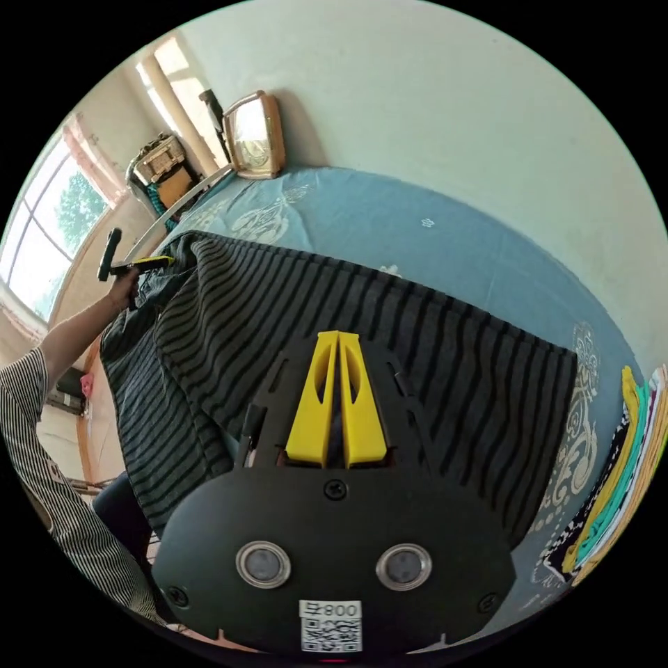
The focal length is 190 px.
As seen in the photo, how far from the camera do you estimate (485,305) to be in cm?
23.3

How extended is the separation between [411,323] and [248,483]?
0.774 ft

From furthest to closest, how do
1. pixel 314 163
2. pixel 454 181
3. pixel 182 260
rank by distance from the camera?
pixel 314 163 > pixel 182 260 > pixel 454 181

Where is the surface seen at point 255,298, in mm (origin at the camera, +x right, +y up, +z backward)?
(-139, 70, -312)

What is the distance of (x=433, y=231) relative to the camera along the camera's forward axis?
300mm

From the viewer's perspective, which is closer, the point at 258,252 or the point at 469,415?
the point at 469,415

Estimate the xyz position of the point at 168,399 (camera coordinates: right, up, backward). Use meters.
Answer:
(-0.323, -0.117, -0.279)

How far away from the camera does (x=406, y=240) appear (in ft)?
1.002

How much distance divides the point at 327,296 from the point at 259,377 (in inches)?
5.91

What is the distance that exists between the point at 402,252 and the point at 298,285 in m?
0.182

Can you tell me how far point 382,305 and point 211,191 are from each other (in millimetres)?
1033

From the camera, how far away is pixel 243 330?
28.3 centimetres

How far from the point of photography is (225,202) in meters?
0.590

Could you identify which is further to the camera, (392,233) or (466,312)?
(392,233)

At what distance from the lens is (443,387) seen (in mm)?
202

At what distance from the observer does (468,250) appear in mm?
269

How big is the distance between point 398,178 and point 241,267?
45.5 centimetres

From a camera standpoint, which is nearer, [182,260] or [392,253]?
[392,253]

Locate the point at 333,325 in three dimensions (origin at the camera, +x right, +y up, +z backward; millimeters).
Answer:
(-4, 18, -262)

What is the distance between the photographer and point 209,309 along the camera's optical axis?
0.296 meters

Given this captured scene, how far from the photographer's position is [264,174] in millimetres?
575

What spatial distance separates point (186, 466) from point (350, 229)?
52.2 cm

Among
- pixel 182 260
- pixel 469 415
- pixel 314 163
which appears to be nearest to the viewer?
pixel 469 415
